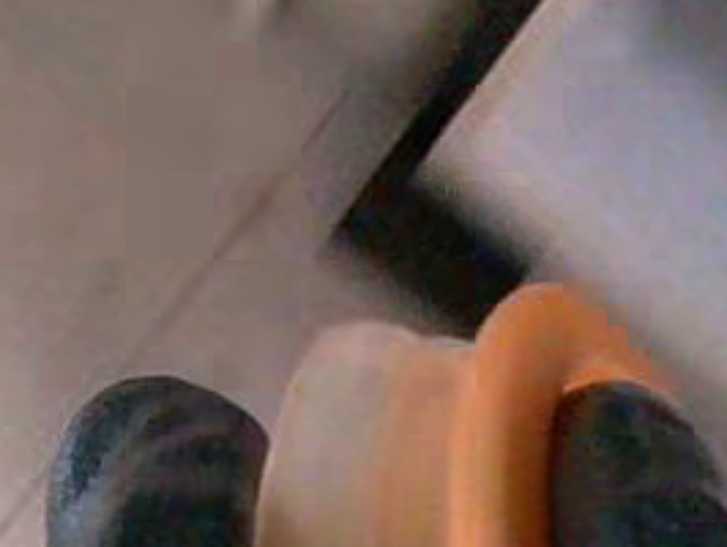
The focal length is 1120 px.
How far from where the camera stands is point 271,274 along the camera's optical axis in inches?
27.66

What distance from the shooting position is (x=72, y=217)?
68.7 centimetres

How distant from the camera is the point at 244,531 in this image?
0.238 ft

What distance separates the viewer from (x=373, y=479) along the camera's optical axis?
8.2 centimetres

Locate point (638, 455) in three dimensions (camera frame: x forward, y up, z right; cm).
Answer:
(7.8, -1.3, 1.9)

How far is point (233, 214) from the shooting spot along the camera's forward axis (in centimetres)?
70.5

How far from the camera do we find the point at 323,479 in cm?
8.3

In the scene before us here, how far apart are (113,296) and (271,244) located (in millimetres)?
105

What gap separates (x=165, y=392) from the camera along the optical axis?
0.10 metres

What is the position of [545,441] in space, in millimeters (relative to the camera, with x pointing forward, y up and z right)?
(85, -13, 14)

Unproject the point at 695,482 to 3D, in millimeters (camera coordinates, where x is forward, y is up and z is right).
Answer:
(76, -14, 23)

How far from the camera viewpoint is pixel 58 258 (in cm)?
68.0

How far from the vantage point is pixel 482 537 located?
0.239 feet

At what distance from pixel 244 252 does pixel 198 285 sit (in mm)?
36
